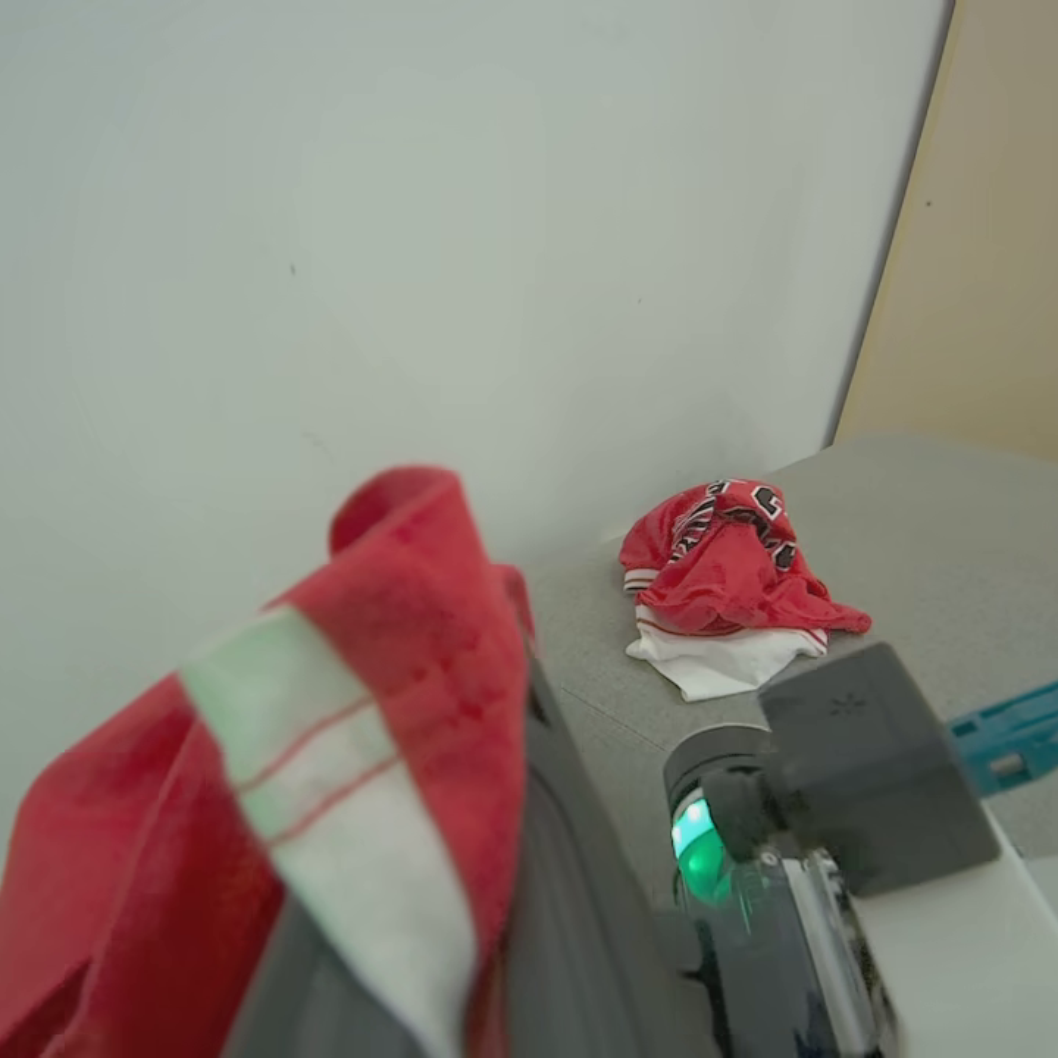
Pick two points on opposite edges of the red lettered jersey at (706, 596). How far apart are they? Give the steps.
Actual size ~ 14.5 cm
Edge pixels: (634, 635), (799, 548)
Apparent size = sqrt((799 - 634)**2 + (635 - 548)**2) = 187 px
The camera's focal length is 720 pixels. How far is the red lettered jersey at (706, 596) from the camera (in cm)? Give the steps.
Depth = focal length * actual size / apparent size = 720 * 14.5 / 187 = 55.8 cm
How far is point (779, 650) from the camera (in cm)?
53.5
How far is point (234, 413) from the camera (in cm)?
66.3
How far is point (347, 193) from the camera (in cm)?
66.0
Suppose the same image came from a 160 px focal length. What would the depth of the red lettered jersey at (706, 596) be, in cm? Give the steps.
Depth = focal length * actual size / apparent size = 160 * 14.5 / 187 = 12.4 cm
